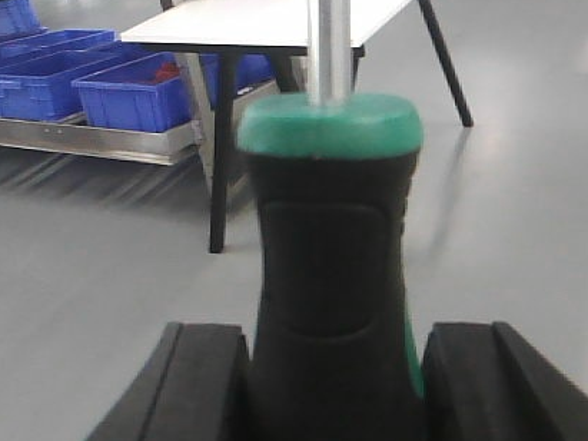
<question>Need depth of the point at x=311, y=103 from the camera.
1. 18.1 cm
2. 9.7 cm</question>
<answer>2. 9.7 cm</answer>
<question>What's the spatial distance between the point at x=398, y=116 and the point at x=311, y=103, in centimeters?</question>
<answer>1.2 cm</answer>
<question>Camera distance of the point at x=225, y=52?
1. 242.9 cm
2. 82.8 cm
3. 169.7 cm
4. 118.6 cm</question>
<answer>3. 169.7 cm</answer>
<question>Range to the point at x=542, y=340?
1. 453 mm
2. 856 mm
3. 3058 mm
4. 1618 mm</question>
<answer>4. 1618 mm</answer>
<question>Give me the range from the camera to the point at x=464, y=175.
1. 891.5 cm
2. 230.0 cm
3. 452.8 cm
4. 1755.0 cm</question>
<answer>2. 230.0 cm</answer>
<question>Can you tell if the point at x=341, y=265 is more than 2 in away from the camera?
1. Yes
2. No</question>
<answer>1. Yes</answer>
